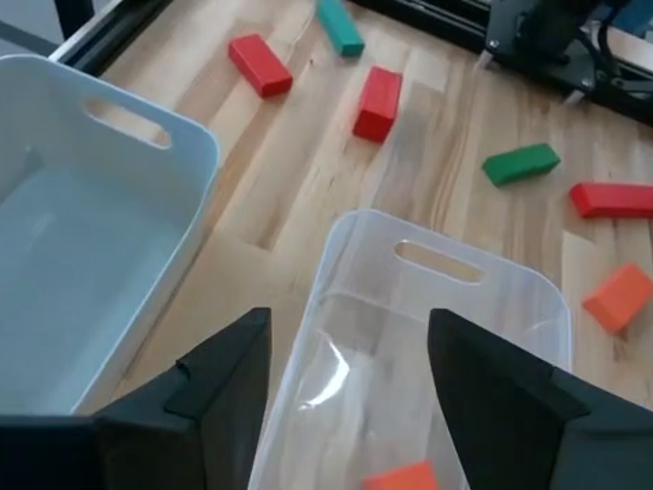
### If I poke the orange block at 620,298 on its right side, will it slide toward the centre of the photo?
yes

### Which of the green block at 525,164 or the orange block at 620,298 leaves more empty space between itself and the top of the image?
the orange block

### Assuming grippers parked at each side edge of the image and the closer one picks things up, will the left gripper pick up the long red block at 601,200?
no

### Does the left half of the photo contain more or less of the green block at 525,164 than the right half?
less

